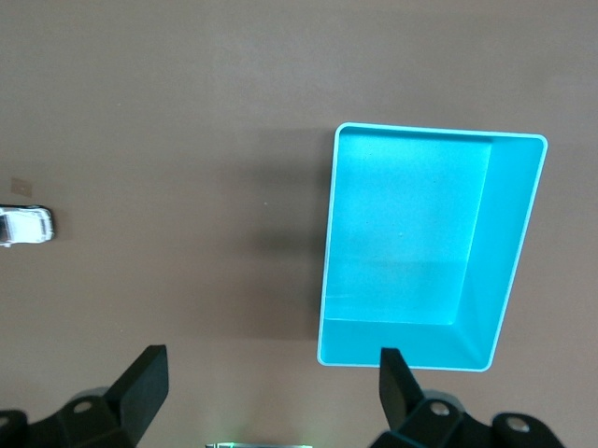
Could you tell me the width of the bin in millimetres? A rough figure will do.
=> 251
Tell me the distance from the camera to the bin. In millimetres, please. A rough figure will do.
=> 473
